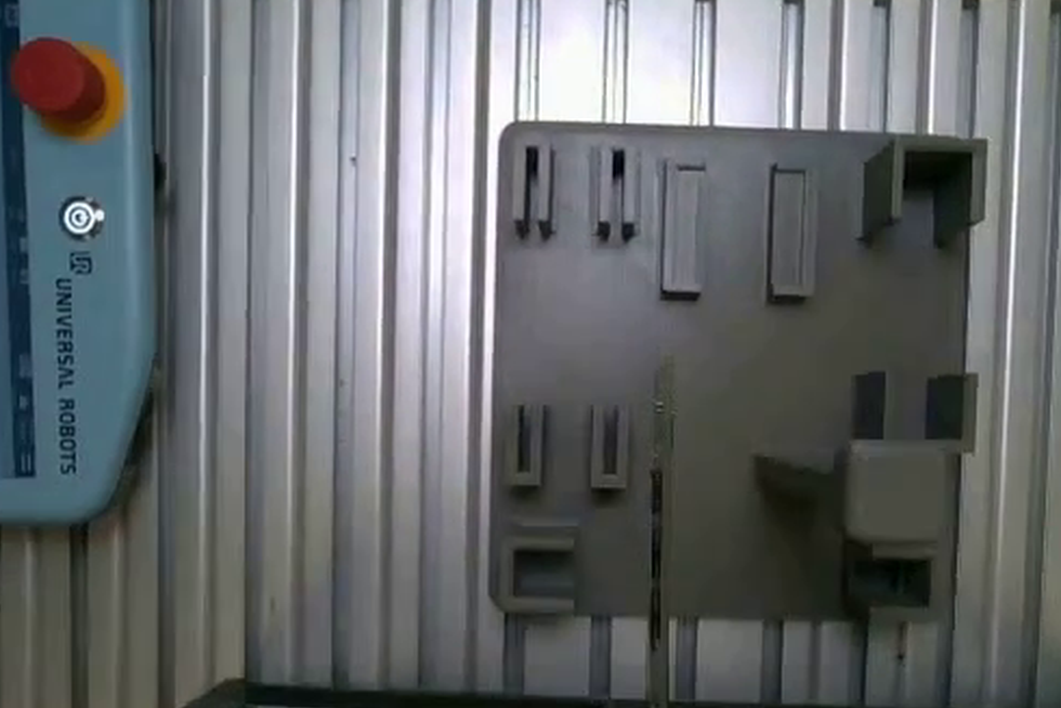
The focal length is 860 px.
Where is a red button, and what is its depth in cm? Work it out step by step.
Location: (55, 76)
Edges: (45, 113), (72, 45)
Apparent size = √((72 - 45)² + (113 - 45)²) = 73 px
True size ≈ 2.8 cm
Depth = focal length · true size / apparent size = 860 · 2.8 / 73 = 33.0 cm
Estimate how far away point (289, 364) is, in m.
0.380
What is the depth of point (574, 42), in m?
0.379
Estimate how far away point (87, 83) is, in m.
0.325
